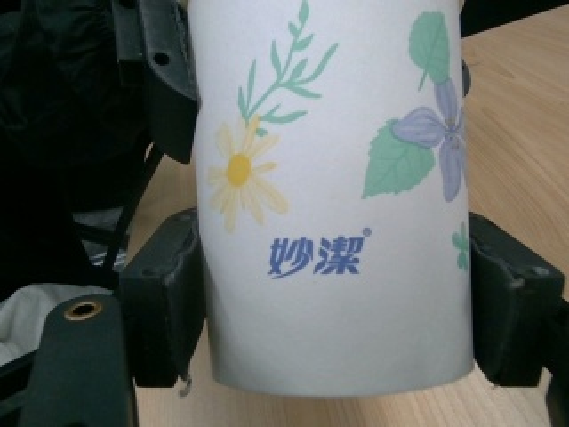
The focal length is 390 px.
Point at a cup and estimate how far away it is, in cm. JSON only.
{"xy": [333, 178], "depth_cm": 6.9}
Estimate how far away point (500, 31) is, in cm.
46.8
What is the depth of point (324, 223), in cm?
7.0
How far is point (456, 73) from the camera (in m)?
0.076
